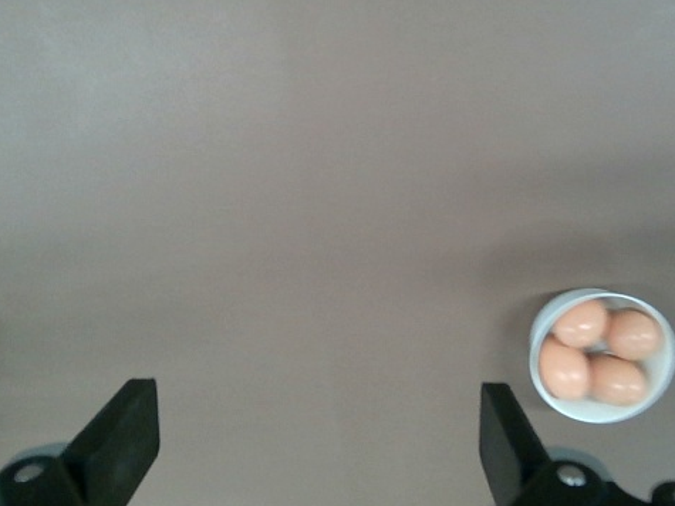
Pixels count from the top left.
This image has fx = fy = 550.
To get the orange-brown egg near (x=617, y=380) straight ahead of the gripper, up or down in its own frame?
down
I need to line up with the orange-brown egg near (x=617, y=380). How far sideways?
right: 225 mm
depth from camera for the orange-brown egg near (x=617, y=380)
~450 mm
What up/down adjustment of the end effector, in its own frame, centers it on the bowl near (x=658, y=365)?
down: 119 mm
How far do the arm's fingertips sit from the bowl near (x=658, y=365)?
~406 mm
